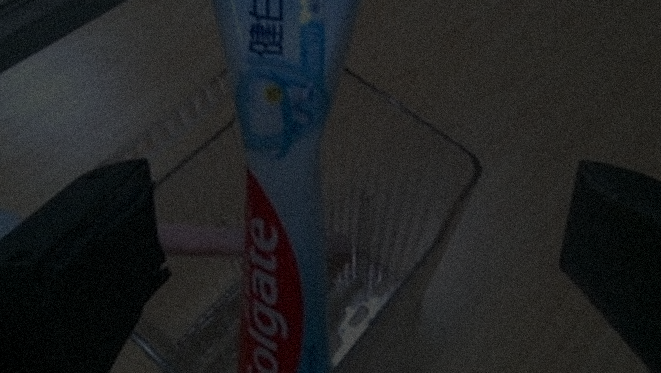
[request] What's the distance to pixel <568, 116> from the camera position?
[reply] around 314 mm
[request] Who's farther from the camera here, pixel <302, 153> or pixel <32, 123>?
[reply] pixel <32, 123>
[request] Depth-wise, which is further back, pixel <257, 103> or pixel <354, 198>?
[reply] pixel <354, 198>
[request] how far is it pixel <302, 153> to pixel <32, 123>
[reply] around 249 mm
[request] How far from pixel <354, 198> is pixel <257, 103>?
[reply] around 91 mm
